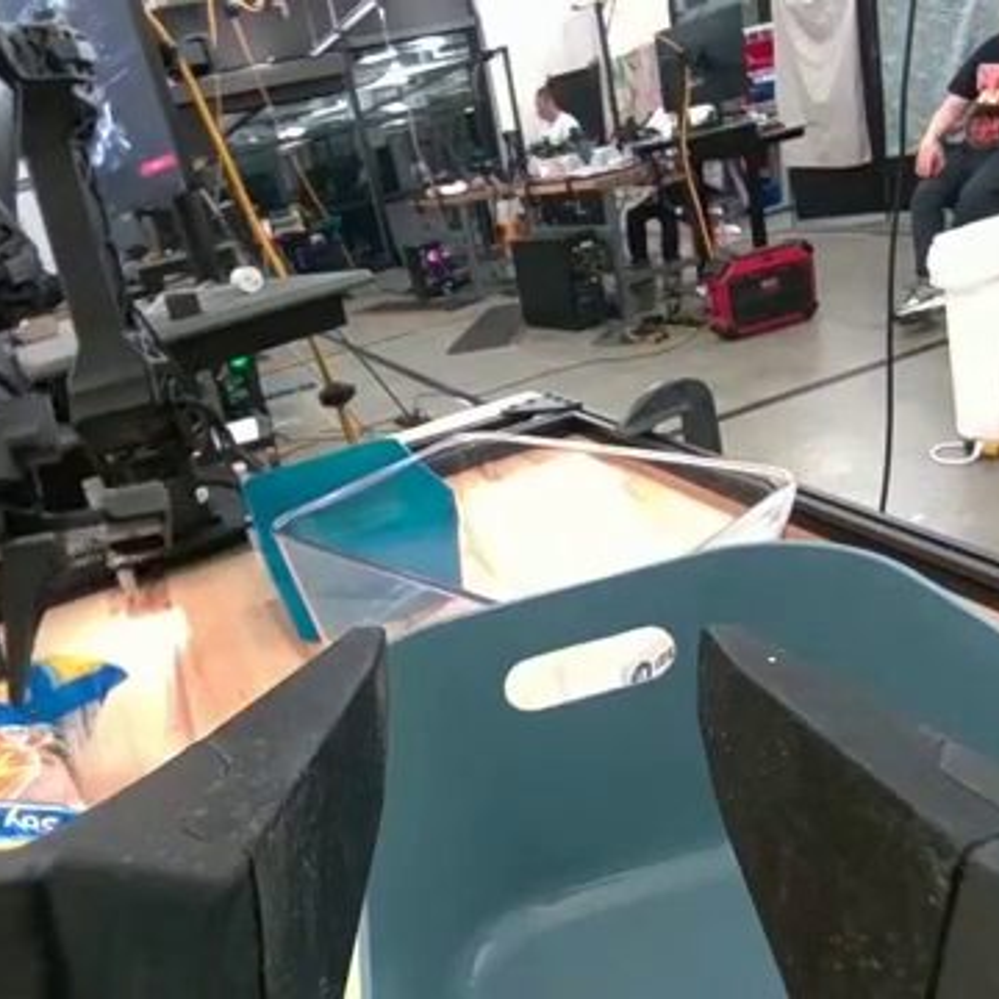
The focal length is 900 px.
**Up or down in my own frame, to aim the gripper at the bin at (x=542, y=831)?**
down

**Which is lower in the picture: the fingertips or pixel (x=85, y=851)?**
pixel (x=85, y=851)

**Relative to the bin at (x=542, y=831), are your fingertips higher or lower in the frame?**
higher

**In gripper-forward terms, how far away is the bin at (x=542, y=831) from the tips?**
16.6 centimeters

